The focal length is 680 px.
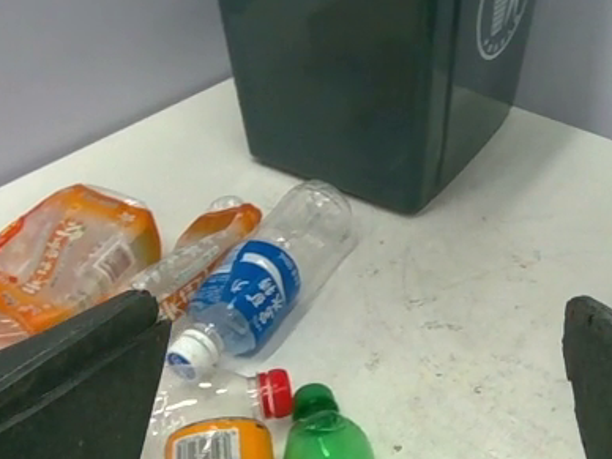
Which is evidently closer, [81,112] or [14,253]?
[14,253]

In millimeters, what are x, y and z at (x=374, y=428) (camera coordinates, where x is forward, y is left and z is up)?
(477, -49, -140)

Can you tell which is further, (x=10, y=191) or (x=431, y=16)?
(x=10, y=191)

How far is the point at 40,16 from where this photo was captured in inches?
27.57

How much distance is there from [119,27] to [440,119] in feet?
1.261

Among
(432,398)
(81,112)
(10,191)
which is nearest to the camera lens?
(432,398)

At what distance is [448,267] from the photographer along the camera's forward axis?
1.970 ft

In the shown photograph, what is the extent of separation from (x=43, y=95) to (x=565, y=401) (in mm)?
589

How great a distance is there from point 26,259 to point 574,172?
0.533 meters

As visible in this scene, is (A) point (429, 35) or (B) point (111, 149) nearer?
(A) point (429, 35)

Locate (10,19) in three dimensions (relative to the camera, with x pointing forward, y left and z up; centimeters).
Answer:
(68.1, 27.8, 20.0)

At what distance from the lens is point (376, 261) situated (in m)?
0.614

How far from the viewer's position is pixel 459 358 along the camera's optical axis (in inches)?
20.38

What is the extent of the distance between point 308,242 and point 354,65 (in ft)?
0.508

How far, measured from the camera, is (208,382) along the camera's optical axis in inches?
18.16

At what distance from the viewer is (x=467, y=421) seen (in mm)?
473

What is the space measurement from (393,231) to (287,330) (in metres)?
0.155

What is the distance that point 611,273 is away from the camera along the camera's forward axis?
57.9 centimetres

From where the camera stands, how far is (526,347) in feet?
1.712

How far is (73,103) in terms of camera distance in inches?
30.15

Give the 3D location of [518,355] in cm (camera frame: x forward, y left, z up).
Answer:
(51.7, -16.6, -9.8)

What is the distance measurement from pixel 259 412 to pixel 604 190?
0.438 meters

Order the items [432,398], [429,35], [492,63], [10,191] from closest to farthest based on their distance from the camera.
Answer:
[432,398]
[429,35]
[492,63]
[10,191]
